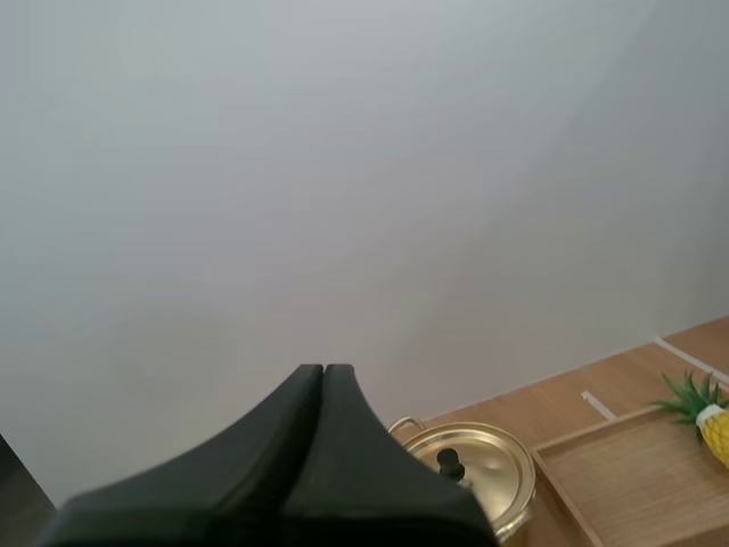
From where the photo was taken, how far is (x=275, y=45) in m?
0.47

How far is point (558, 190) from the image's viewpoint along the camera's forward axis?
60.9cm

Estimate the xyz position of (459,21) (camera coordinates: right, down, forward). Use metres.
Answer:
(0.101, -0.288, 0.507)

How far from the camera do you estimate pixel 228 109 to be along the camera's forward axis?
487mm

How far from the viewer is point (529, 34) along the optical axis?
530mm

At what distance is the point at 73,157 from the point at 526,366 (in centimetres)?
66.5

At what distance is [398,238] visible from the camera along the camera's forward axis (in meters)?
0.59

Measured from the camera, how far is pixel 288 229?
55.6cm

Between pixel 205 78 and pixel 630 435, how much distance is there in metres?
0.62

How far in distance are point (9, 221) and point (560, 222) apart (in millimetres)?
686

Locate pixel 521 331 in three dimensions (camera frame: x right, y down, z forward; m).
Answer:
(0.228, 0.092, 0.676)

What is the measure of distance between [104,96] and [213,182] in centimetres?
13.7

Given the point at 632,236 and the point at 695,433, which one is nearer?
the point at 695,433

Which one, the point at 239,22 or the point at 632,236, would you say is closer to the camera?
the point at 239,22

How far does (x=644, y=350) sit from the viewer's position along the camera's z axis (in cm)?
63.6

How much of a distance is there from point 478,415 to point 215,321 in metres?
0.39

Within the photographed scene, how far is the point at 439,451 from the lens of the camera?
481 mm

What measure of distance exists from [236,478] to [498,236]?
595 millimetres

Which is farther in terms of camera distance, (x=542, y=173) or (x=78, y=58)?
(x=542, y=173)

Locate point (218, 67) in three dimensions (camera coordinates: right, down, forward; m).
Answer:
(-0.165, -0.217, 0.469)

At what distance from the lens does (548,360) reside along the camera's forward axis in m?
0.69
